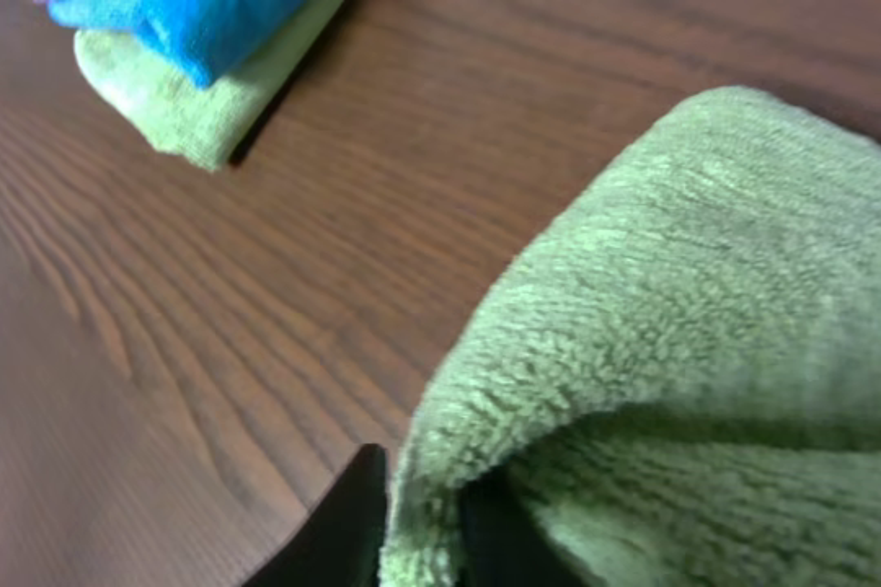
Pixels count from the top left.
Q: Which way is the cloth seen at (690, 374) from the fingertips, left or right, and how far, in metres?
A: 0.055 metres right.
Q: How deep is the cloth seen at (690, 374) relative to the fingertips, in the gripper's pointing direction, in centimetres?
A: 1.9 centimetres.
